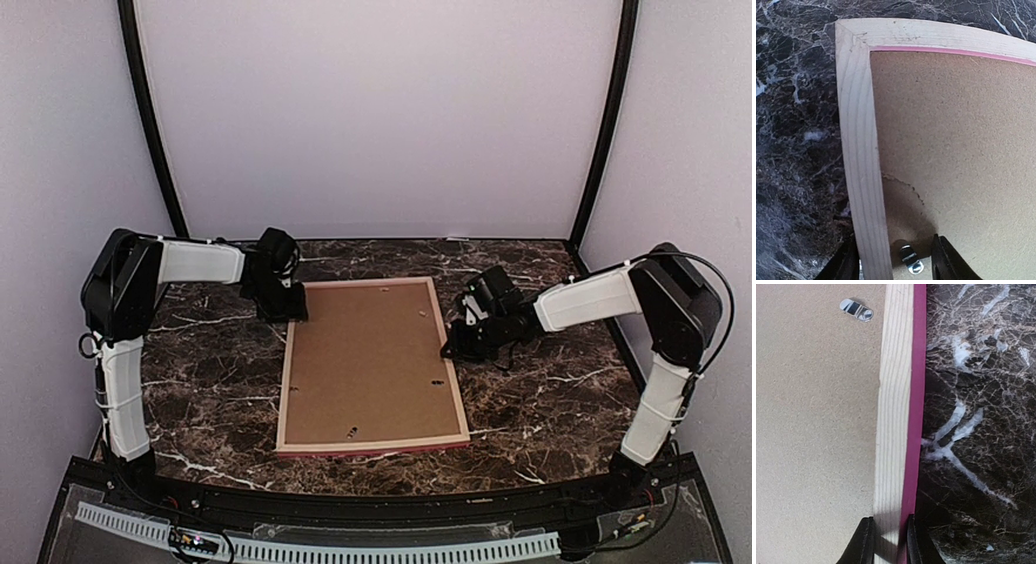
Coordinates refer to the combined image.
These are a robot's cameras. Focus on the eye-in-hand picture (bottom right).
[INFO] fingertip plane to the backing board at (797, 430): 6 centimeters
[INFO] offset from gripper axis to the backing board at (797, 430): Left 7 centimeters, then up 2 centimeters
